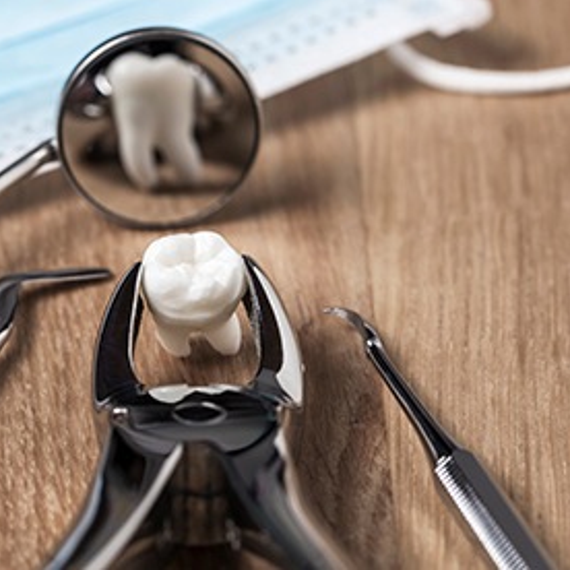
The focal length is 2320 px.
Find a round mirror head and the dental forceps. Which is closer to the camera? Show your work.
Round mirror head: pixel (157, 127), depth ≈ 29.2 cm
Dental forceps: pixel (197, 453), depth ≈ 23.5 cm
Depths: 23.5 < 29.2
Closer to the camera: dental forceps
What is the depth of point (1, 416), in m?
0.26
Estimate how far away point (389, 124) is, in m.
0.31
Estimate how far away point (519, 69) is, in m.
0.32
